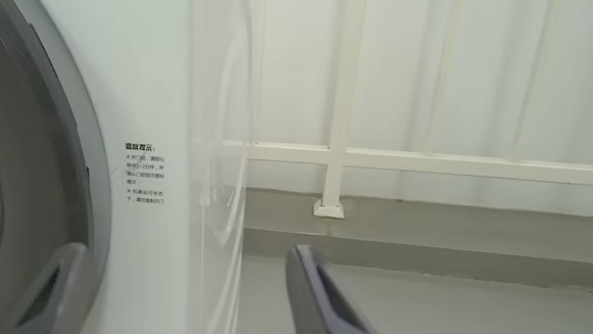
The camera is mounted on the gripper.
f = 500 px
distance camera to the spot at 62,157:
29.0 cm
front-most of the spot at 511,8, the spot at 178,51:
the spot at 178,51
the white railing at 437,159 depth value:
121.0 cm
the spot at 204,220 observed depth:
40.1 cm
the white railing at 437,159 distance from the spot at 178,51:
97.1 cm
